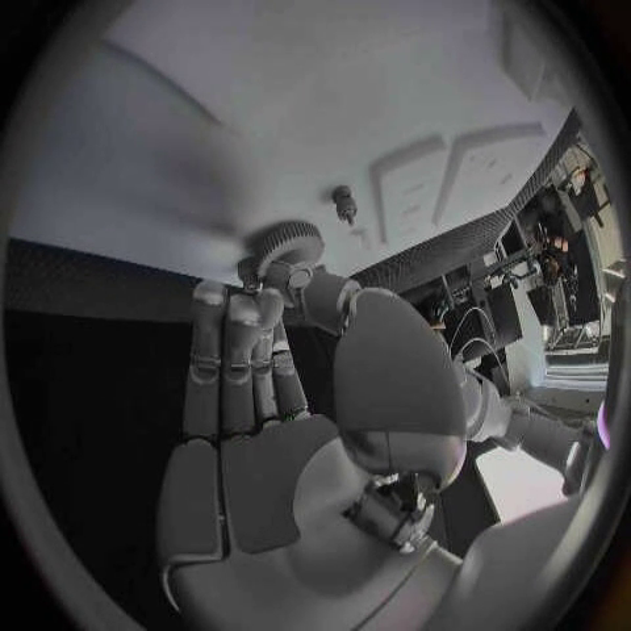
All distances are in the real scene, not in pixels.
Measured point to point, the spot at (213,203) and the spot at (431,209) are 18.6 centimeters apart.
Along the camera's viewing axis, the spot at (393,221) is 14.7 centimeters out.
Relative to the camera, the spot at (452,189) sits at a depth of 11.4 centimeters.
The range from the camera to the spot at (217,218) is 9.7 centimeters.
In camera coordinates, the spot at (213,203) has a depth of 8.5 centimeters.
